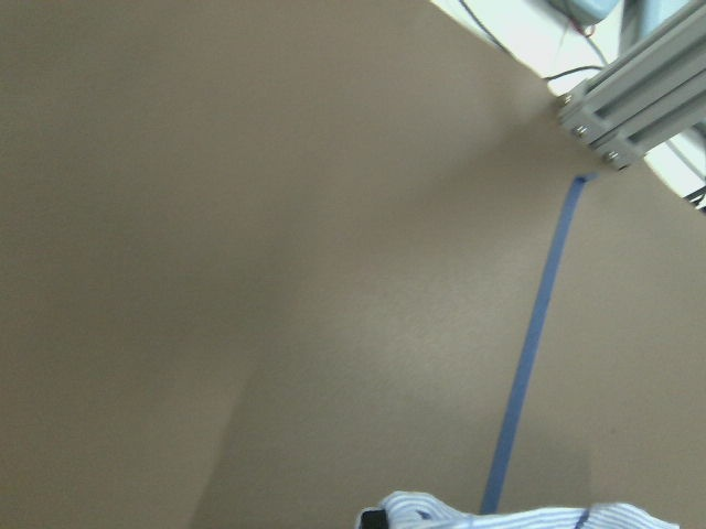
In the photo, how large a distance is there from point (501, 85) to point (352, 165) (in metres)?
0.15

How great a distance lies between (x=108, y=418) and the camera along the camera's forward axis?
209 mm

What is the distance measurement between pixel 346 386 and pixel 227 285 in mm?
75

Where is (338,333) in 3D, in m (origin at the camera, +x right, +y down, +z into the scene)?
(-0.008, 0.033, 0.259)

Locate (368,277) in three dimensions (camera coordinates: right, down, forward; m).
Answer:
(0.008, 0.005, 0.277)

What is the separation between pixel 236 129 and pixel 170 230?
0.07m

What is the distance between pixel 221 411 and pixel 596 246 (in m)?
0.27

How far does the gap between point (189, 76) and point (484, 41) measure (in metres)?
0.22

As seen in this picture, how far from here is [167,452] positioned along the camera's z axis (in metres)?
0.21

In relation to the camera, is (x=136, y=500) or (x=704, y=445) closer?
(x=136, y=500)

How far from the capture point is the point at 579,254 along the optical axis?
0.35 meters

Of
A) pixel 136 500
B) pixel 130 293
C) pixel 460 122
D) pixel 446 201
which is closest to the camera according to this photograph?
pixel 136 500

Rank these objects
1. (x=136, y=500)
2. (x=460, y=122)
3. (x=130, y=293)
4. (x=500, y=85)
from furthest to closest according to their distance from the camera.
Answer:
1. (x=500, y=85)
2. (x=460, y=122)
3. (x=130, y=293)
4. (x=136, y=500)

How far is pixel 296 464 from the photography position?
0.23m

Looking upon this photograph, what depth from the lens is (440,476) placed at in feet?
0.83

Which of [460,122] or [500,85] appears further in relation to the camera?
[500,85]

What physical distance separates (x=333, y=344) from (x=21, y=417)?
0.438 ft

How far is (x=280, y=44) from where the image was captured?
30.4 cm

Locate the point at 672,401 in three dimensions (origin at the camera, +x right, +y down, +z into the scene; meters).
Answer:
(0.210, 0.089, 0.337)

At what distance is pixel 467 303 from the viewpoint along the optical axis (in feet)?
0.97

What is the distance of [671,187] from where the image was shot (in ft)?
1.35

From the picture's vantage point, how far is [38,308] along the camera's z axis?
8.32 inches
